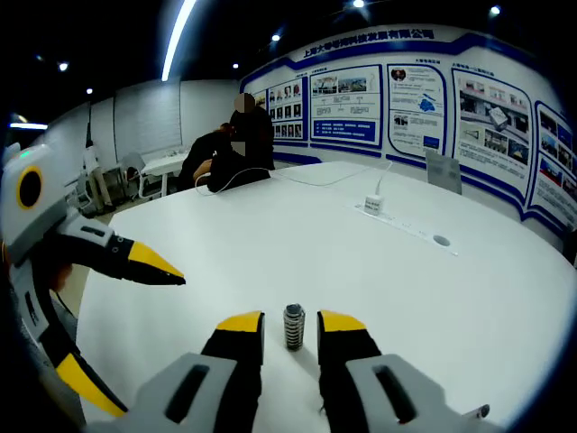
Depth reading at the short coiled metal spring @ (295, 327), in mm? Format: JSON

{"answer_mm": 124}

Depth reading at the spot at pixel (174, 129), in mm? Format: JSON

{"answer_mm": 3349}

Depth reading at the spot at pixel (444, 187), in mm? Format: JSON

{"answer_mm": 959}

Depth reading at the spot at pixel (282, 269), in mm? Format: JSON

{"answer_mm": 245}

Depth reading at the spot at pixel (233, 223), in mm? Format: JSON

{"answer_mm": 363}

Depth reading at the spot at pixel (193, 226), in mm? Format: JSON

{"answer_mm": 350}

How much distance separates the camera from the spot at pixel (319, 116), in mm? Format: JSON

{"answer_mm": 2431}

